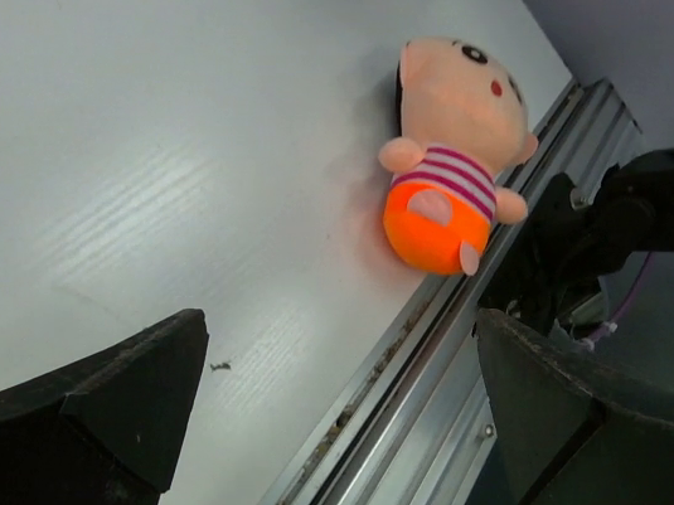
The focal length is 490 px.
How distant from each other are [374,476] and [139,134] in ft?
0.86

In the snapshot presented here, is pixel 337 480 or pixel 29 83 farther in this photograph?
pixel 337 480

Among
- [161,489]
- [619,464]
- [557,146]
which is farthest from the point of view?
[557,146]

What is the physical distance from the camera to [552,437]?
0.297 ft

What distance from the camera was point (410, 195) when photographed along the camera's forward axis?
330mm

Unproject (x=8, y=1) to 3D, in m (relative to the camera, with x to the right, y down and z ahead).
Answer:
(-0.179, -0.136, 0.278)

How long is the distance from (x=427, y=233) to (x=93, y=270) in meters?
0.20

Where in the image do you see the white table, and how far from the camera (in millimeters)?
[182, 120], 313 millimeters

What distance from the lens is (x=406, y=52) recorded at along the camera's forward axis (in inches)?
13.93

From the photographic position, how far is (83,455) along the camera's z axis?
3.38 inches

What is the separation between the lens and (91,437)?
0.289ft

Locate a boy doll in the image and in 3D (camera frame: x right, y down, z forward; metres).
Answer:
(447, 158), at (0.076, -0.064, 0.334)

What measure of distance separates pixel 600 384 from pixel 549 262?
1.247 feet

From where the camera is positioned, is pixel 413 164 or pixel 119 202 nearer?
pixel 119 202

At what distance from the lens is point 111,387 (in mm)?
95

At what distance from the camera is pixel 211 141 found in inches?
12.60

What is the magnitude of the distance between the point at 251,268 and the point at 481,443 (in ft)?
0.73

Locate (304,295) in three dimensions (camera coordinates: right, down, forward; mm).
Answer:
(-21, 28, 328)

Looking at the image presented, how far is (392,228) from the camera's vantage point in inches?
13.28
